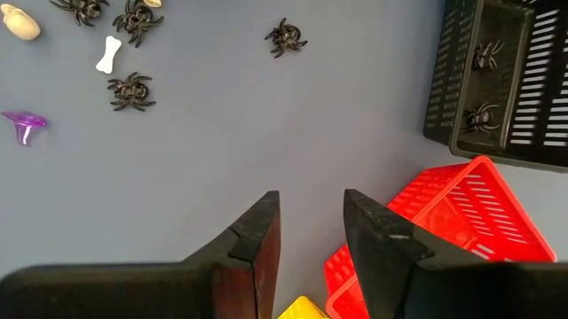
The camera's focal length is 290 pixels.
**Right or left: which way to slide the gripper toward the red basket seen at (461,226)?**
Right!

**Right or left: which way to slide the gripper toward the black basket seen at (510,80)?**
Right!

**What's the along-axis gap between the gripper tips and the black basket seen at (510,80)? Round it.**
17cm more.

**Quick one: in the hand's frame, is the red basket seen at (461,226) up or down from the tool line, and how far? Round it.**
Move 9cm down.

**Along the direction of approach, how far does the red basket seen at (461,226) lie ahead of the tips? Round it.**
Around 13cm to go.

